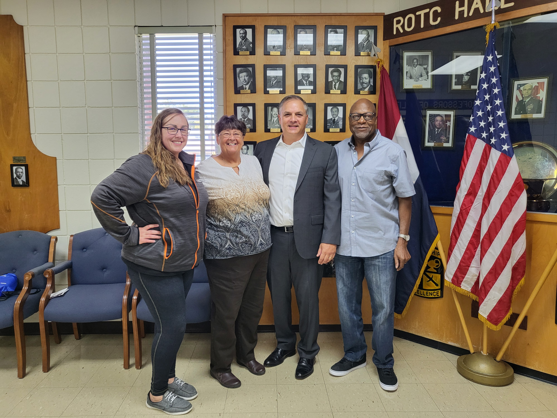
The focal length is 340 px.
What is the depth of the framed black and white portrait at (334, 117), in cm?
282.6
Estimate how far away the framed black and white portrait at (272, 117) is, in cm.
283.6
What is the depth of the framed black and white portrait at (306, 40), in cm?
276.0
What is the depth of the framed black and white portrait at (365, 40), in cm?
275.4
